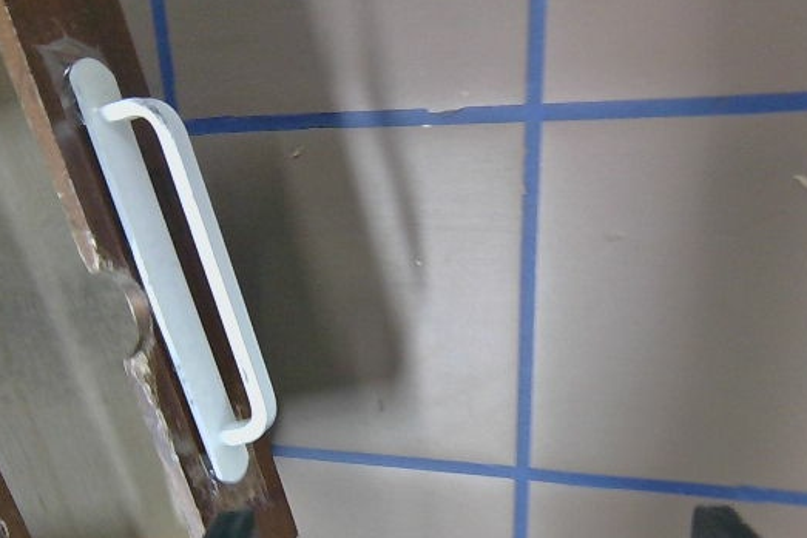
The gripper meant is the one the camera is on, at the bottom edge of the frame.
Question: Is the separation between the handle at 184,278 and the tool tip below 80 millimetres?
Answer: No

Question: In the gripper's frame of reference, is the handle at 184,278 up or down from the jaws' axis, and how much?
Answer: 37 millimetres up

